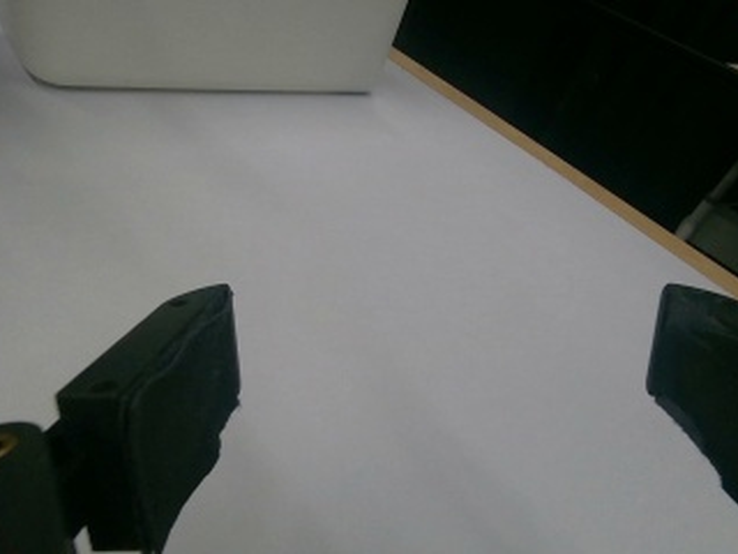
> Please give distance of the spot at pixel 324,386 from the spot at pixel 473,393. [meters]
0.068 m
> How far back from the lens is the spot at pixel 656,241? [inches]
17.5 in
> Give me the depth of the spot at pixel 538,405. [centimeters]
22.7 cm
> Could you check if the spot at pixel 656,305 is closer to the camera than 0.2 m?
no
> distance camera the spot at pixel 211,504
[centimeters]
15.6 cm
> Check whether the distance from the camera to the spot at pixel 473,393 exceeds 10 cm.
yes
